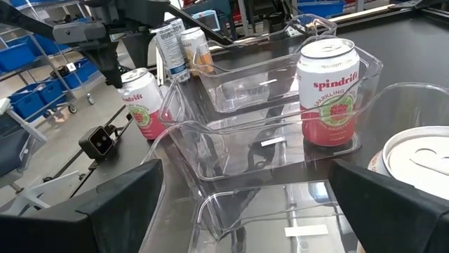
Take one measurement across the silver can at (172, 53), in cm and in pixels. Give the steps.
Real size ≈ 5.3 cm
Opposite edges: (162, 58), (181, 50)
Size in pixels = √((181 - 162)² + (58 - 50)²) = 21 px
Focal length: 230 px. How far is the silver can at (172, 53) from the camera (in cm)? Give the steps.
Depth = focal length × real size / size in pixels = 230 × 5.3 / 21 = 58.0 cm
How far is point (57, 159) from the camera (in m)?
1.949
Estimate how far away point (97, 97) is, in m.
3.022
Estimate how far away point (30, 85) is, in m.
2.589
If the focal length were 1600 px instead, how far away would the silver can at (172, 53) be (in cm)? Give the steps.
Depth = focal length × real size / size in pixels = 1600 × 5.3 / 21 = 403.8 cm
